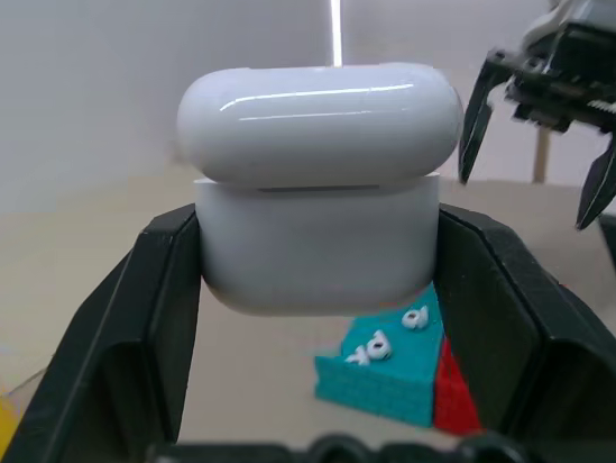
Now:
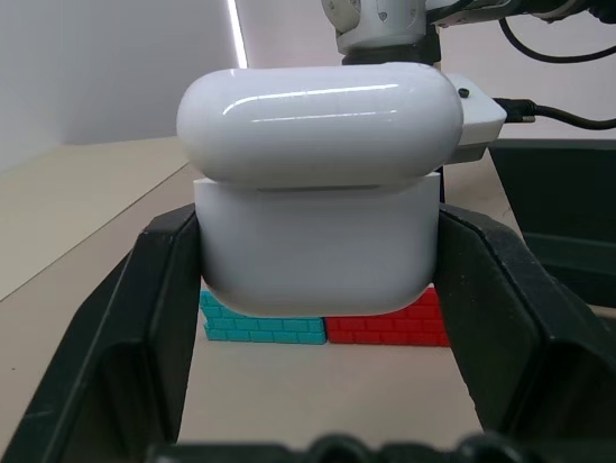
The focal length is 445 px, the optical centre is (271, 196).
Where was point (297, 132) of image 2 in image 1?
moved
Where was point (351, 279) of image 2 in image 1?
moved
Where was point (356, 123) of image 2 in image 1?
moved
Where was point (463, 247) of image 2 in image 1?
on the gripper
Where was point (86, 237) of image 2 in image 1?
hidden
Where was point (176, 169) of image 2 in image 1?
hidden
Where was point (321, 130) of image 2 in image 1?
moved
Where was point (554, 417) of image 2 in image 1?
on the gripper
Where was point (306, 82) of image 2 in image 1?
on the gripper
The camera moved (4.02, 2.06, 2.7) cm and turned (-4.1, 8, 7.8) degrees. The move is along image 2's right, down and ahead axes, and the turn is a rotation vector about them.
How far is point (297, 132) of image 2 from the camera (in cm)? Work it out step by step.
In image 1: it moved, so can't triangulate
Depth ~ 7.2 cm
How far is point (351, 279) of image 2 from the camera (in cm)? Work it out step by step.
In image 1: it moved, so can't triangulate
Depth ~ 8.7 cm
